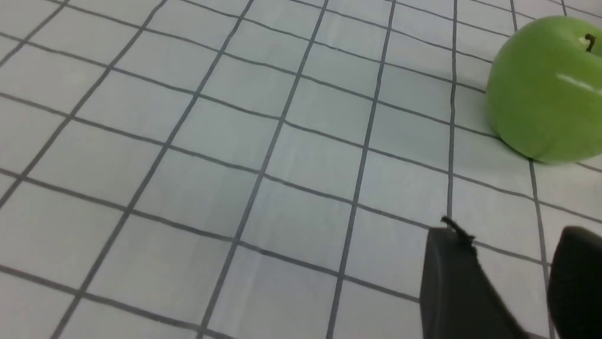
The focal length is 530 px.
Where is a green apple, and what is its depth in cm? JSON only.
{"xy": [565, 87], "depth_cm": 26.8}
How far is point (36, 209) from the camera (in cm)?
22.3
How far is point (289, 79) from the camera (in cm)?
31.3
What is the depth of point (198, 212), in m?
0.238
